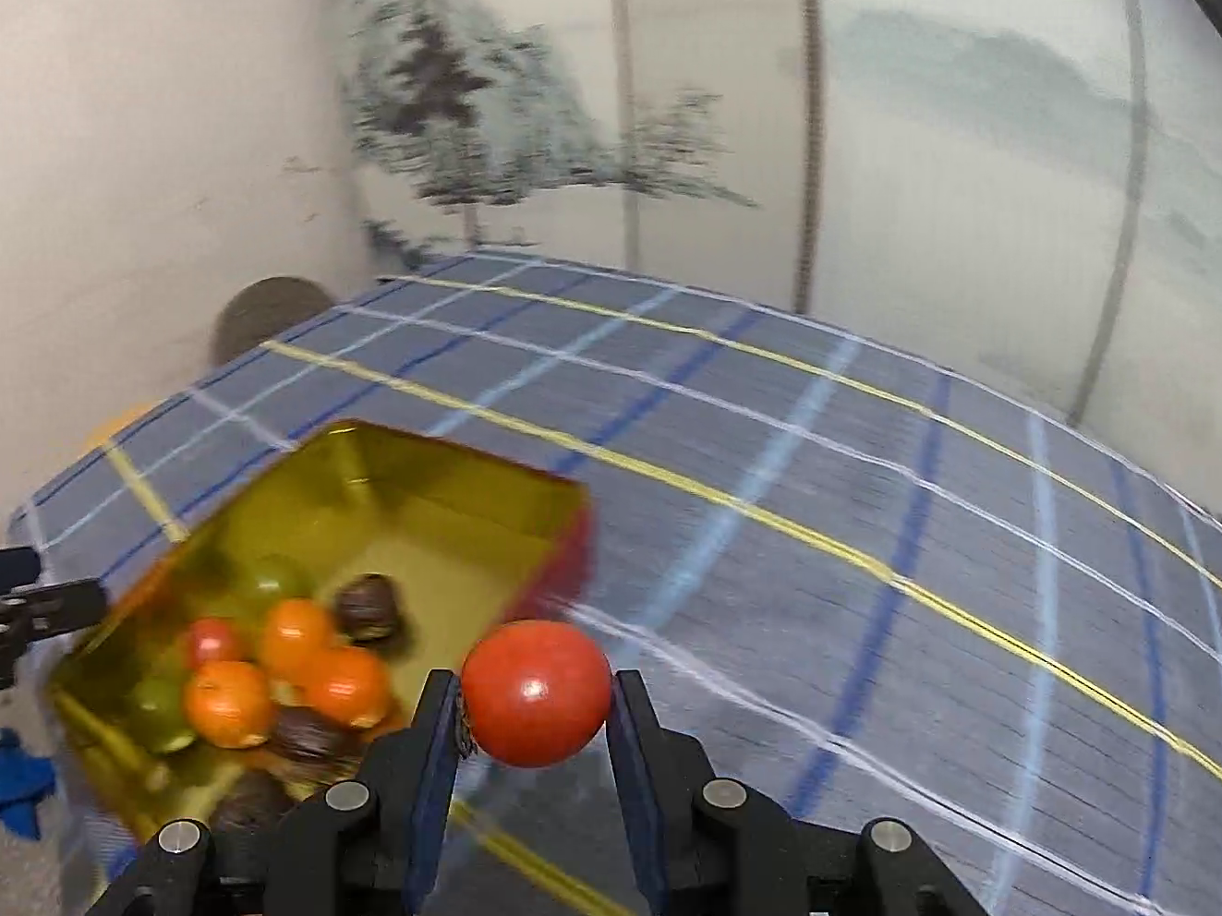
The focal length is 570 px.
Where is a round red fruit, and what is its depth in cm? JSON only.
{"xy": [537, 692], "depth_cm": 10.2}
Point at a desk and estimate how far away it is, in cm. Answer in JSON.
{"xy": [860, 618], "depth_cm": 24.4}
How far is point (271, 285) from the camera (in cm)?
146.3
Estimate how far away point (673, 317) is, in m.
0.517
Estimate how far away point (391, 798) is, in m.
0.077
